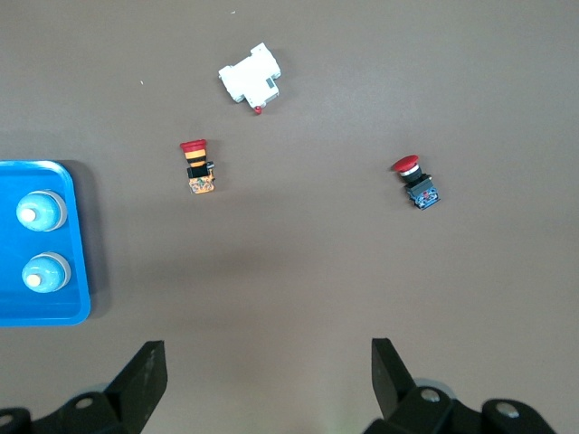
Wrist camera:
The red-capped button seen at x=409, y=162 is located 0.41 m from the end effector's fingertips.
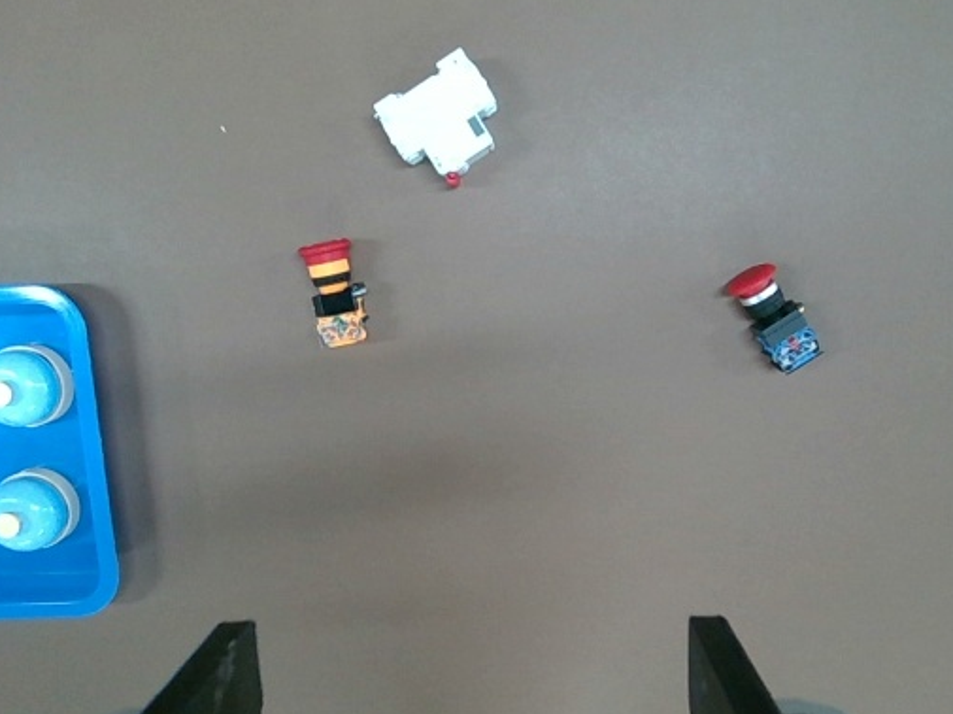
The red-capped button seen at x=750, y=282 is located 0.42 m from the end effector's fingertips.
